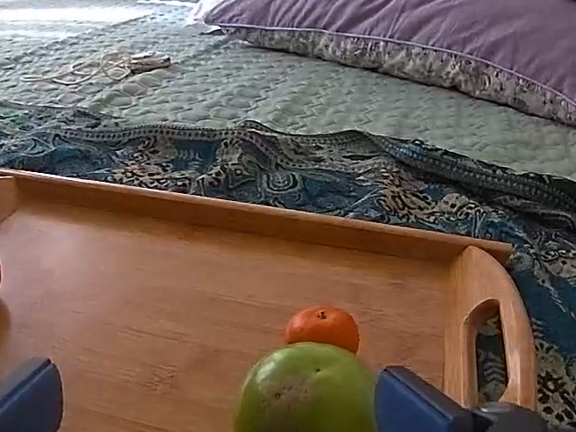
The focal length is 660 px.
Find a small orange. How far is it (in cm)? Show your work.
Pixel: (333, 325)
Opposite edges: (288, 322), (359, 332)
Apparent size = √((359 − 288)² + (332 − 322)²) = 72 px
True size ≈ 3.3 cm
Depth = focal length × true size / apparent size = 660 × 3.3 / 72 = 30.2 cm
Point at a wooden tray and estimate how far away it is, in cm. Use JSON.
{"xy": [152, 297], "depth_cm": 36.3}
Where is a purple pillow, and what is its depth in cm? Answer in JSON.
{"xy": [426, 3], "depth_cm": 88.8}
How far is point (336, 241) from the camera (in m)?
0.417
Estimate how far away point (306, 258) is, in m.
0.404
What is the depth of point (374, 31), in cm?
92.5
